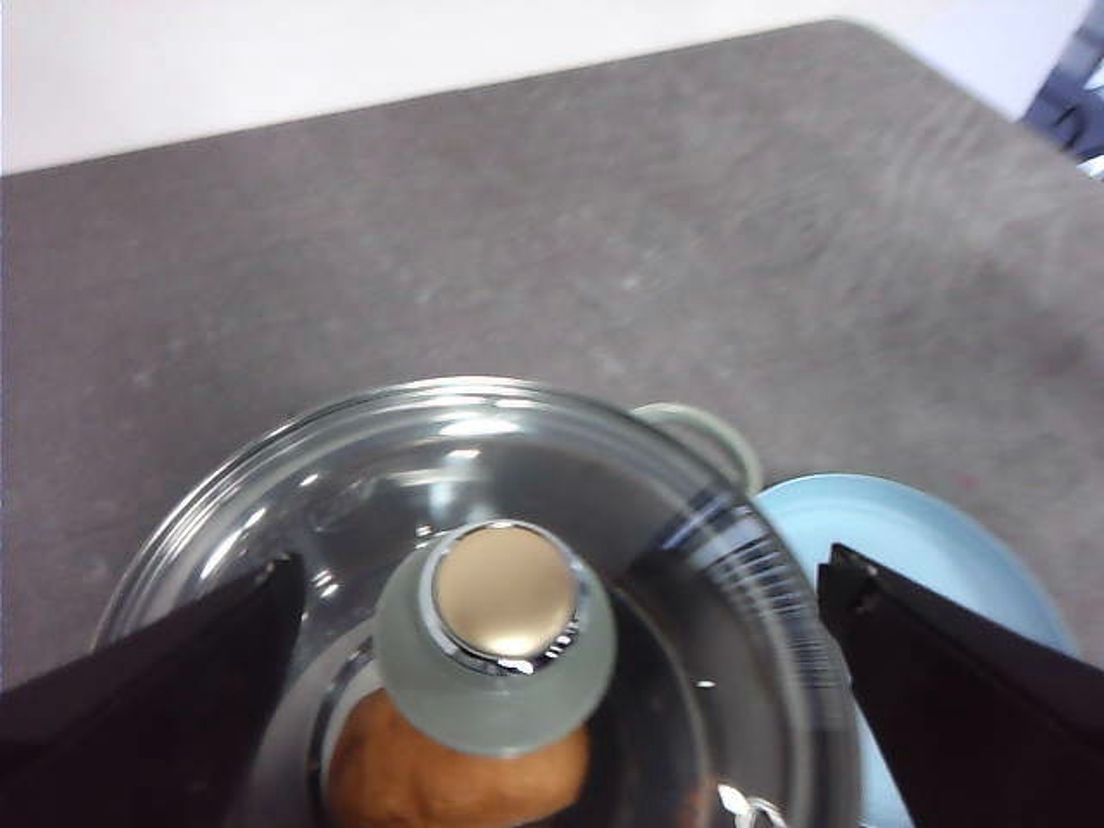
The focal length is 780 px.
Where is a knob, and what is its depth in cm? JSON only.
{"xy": [499, 633], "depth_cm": 21.1}
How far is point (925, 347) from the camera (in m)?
0.610
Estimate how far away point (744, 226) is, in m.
0.675
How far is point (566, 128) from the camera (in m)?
0.729
